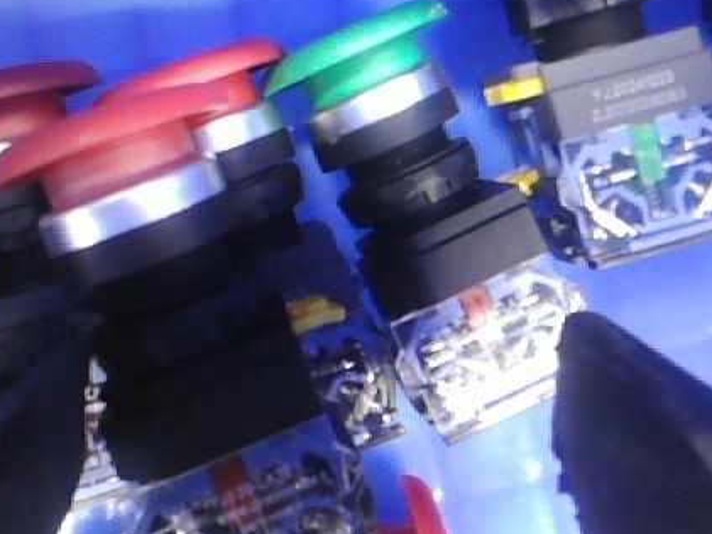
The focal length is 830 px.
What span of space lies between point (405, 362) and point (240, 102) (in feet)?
0.18

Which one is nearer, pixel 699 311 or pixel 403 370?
pixel 403 370

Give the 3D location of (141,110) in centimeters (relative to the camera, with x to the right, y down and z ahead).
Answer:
(-3.2, -2.3, 12.0)

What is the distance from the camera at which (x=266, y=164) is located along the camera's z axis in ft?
0.49

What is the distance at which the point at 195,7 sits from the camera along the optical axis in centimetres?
17.0

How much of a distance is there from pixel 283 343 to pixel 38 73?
0.06 metres

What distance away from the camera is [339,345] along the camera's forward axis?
149 millimetres

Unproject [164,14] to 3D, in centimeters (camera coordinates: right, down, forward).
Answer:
(-4.0, -5.3, 16.9)

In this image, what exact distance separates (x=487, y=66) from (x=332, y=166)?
49 mm

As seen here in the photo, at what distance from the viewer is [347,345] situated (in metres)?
0.15

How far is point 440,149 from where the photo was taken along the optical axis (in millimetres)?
153

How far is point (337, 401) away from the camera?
0.15m

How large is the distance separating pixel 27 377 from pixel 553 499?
0.421 feet

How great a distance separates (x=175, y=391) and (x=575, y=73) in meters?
0.09

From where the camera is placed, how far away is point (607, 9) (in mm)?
157

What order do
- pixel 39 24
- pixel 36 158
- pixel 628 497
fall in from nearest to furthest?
pixel 628 497
pixel 36 158
pixel 39 24

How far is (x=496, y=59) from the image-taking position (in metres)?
0.18

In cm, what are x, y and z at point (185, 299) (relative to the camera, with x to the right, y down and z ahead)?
(-2.5, 0.5, 12.3)

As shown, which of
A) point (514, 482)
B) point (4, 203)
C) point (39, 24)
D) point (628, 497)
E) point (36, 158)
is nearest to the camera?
point (628, 497)

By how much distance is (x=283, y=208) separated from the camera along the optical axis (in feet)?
0.50

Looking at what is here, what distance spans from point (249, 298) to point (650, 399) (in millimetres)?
60

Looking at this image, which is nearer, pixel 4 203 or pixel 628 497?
pixel 628 497

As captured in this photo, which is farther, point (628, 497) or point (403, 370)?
point (403, 370)
